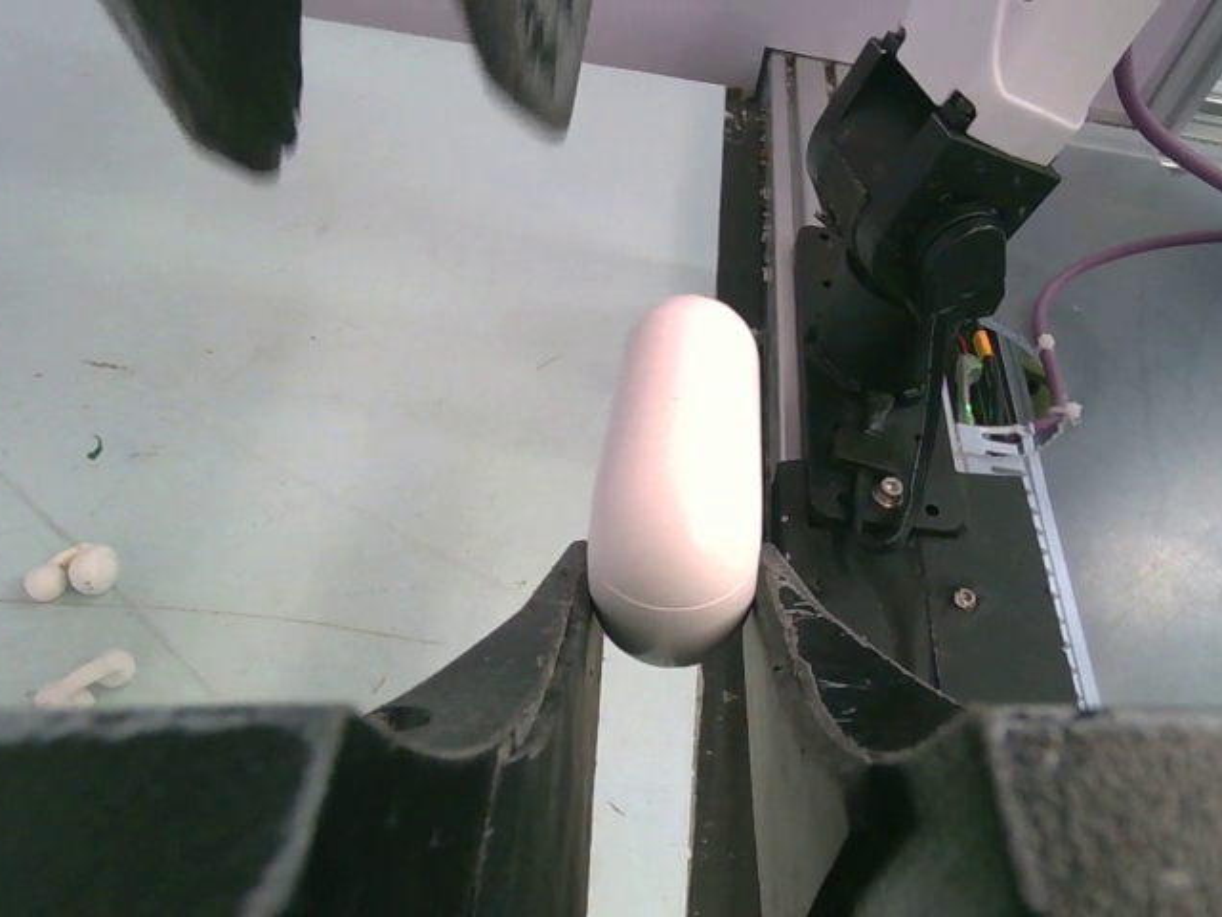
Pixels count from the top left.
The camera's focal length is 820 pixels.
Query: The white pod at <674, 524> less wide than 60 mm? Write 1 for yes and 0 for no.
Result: 1
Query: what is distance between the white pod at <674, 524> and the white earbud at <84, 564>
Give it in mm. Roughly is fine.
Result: 279 mm
